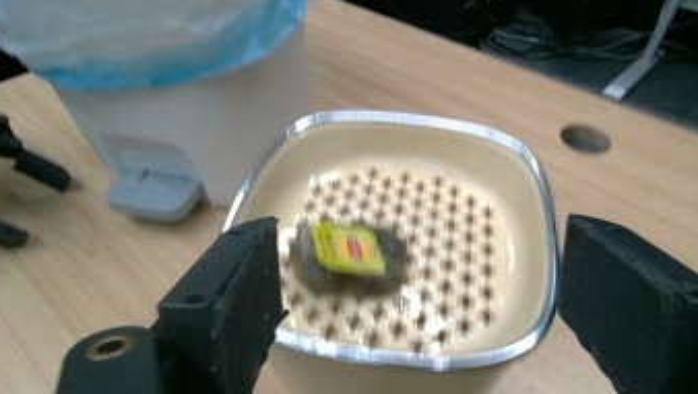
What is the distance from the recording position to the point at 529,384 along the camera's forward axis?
0.877 feet

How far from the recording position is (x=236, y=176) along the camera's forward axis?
1.184 feet

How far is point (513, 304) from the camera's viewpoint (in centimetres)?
18.7

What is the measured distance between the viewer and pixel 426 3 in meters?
1.694

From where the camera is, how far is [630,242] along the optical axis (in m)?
0.079

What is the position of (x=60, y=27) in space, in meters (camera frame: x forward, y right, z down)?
(0.261, -0.158, -0.093)

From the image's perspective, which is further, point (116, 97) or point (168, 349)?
point (116, 97)

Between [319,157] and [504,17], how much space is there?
6.881ft

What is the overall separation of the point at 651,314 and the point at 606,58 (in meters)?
2.139

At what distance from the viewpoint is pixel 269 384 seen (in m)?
0.277

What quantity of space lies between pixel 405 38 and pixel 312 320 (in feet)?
1.631

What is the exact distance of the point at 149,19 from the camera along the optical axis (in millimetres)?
255

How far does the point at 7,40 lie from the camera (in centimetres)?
28.4

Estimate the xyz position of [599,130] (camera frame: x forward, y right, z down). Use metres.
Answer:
(0.444, 0.258, -0.068)

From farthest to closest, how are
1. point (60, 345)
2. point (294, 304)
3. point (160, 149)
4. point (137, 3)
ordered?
point (160, 149), point (60, 345), point (137, 3), point (294, 304)

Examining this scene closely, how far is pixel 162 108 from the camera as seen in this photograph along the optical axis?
0.309 m

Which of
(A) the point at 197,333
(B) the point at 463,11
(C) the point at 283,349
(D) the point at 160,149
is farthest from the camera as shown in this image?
(B) the point at 463,11

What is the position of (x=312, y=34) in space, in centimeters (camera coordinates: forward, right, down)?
(61.5, -4.7, -21.9)

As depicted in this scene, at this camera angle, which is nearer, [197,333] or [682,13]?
[197,333]

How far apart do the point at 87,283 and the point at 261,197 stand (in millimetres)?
198

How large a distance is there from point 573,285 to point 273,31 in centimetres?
24.6

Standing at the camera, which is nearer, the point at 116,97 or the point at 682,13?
the point at 116,97

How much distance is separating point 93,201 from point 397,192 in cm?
29.0
